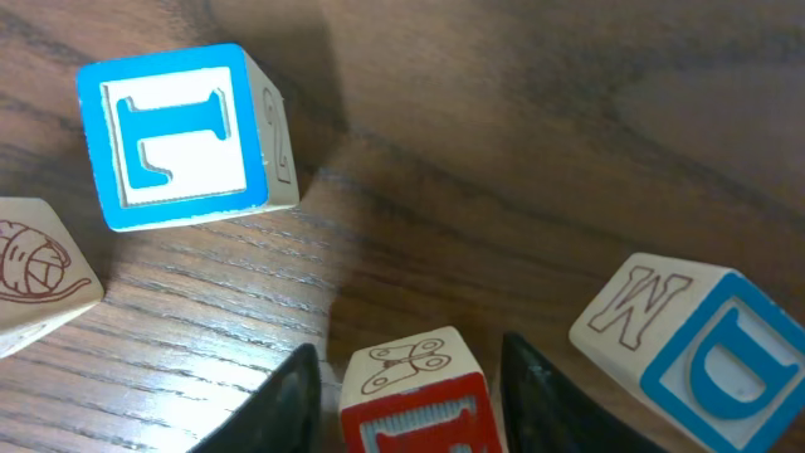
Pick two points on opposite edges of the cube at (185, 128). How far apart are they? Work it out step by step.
Physical span ~ 3.1 cm
Edge pixels: (173, 52), (201, 222)
Span in the image = sqrt((201 - 173)**2 + (222 - 52)**2) = 172 px
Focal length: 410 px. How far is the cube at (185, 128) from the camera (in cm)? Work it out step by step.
Depth = focal length * physical span / span in the image = 410 * 3.1 / 172 = 7.4 cm
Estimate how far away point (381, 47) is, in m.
0.105
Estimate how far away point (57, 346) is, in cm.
10.3
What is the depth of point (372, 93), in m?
0.105
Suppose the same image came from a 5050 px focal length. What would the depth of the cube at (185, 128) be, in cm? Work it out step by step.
Depth = focal length * physical span / span in the image = 5050 * 3.1 / 172 = 91.0 cm
